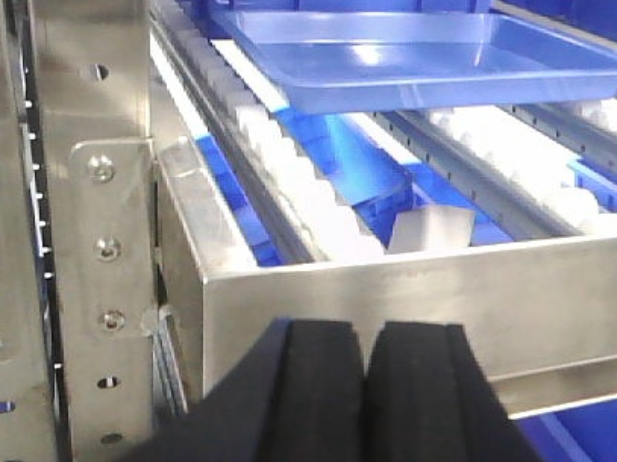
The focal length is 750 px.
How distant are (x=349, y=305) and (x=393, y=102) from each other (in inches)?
10.69

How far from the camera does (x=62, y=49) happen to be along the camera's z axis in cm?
33.1

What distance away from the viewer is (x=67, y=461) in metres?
0.461

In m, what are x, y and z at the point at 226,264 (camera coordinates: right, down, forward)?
(-0.031, 0.013, 0.291)

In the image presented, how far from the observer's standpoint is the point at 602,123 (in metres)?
0.644

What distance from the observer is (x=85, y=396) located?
1.418 ft

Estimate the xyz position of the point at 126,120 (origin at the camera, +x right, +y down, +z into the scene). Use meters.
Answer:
(-0.086, -0.053, 0.360)

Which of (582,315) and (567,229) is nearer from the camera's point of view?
(582,315)

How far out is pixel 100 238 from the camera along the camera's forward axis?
15.16 inches

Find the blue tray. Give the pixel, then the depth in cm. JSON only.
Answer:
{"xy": [422, 56], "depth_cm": 73.5}

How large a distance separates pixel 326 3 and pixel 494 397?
74.3 centimetres

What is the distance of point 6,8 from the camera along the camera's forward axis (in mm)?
314

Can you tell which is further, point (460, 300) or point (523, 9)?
point (523, 9)

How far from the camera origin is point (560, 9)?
39.04 inches

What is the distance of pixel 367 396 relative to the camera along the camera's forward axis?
0.324 ft

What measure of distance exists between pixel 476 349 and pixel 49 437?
263mm

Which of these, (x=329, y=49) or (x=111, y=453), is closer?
(x=111, y=453)

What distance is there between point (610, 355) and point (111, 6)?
28.5 centimetres
